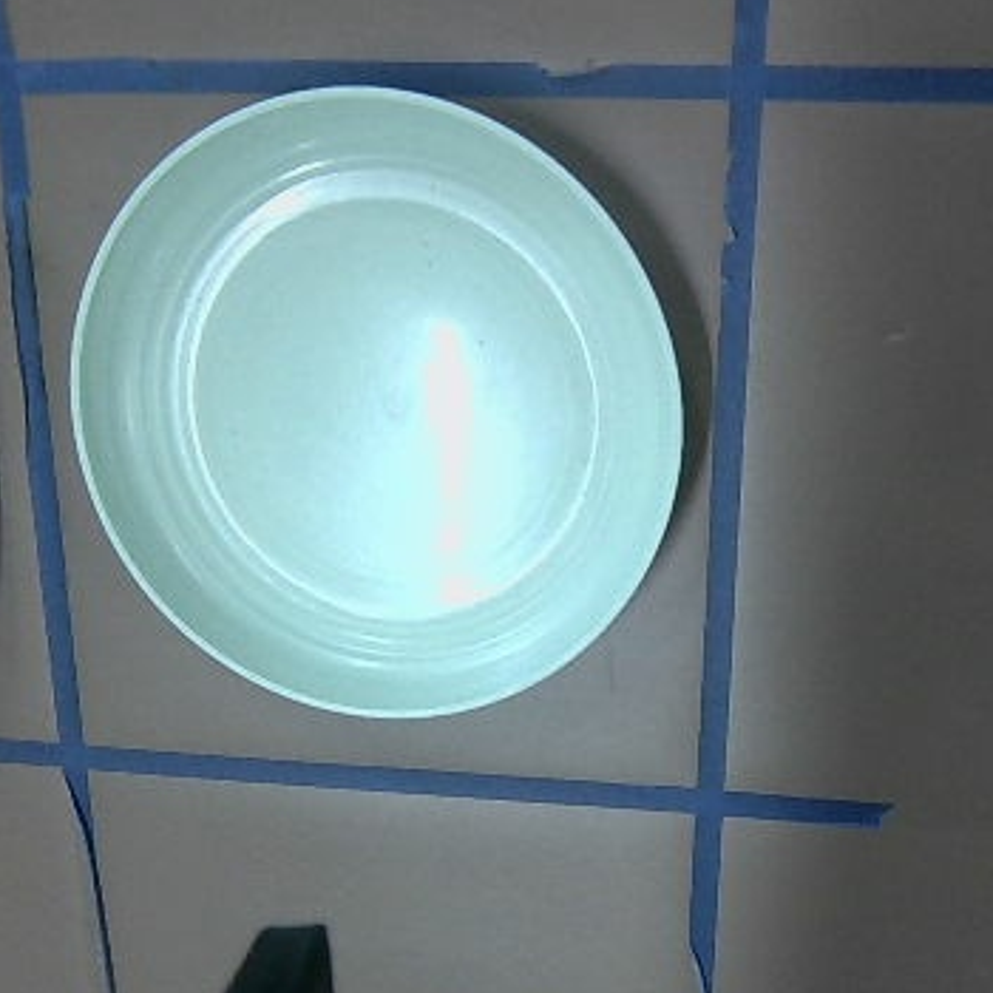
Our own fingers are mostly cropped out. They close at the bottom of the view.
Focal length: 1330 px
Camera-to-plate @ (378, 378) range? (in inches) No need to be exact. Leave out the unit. 17
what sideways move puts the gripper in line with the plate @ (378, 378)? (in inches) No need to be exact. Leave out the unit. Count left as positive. 4
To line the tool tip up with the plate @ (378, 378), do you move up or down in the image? up
